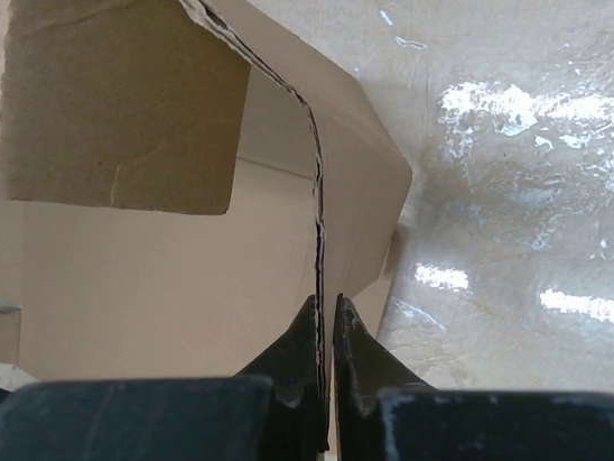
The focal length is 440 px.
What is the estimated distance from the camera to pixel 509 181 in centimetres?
22.3

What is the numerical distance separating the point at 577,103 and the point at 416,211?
0.09 metres

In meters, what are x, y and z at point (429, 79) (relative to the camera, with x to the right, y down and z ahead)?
(0.065, -0.079, 0.231)

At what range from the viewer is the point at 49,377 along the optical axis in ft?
1.30

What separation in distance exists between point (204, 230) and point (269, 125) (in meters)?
0.09

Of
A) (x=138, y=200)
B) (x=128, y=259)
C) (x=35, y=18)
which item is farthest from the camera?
(x=128, y=259)

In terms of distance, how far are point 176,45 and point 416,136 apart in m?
0.15

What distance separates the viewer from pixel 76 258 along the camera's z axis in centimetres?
35.3

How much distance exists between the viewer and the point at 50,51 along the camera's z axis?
9.5 centimetres

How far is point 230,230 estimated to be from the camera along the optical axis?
0.29 metres

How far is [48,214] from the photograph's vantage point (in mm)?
353

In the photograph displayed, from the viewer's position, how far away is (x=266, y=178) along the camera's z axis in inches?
10.91

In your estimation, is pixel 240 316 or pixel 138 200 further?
pixel 240 316

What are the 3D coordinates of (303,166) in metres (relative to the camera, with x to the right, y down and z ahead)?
(-0.002, -0.038, 0.267)

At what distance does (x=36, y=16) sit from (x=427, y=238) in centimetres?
20.1

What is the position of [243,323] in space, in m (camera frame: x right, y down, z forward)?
(-0.043, 0.064, 0.304)

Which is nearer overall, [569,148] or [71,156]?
[71,156]

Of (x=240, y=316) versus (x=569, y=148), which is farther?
(x=240, y=316)

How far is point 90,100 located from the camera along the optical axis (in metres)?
0.10

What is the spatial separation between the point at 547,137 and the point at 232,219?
0.19m

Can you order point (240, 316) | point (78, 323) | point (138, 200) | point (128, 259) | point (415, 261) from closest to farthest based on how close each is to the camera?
point (138, 200), point (415, 261), point (240, 316), point (128, 259), point (78, 323)

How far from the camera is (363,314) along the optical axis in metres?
0.26

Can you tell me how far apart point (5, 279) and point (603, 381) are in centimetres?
45.0
